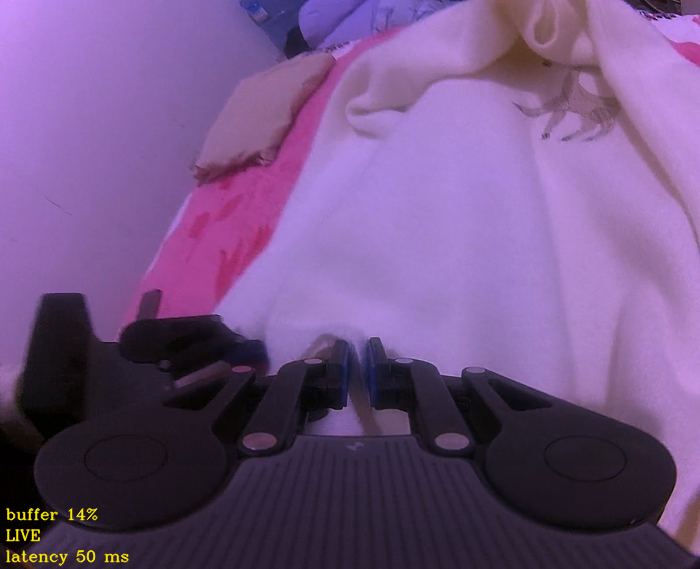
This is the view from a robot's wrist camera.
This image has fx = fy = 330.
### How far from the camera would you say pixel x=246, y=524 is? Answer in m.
0.038 meters.

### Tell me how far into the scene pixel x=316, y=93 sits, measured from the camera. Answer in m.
0.399 meters.

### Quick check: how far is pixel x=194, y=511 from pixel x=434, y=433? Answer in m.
0.048 meters.

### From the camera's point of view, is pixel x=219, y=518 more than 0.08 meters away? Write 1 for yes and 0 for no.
0

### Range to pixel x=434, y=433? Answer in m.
0.061 meters.

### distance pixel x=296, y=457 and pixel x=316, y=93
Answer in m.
0.459 meters.

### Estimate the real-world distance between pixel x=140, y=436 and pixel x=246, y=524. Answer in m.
0.032 meters.

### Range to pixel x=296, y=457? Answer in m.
0.054 meters.

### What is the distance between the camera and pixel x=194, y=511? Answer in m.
0.038 meters.

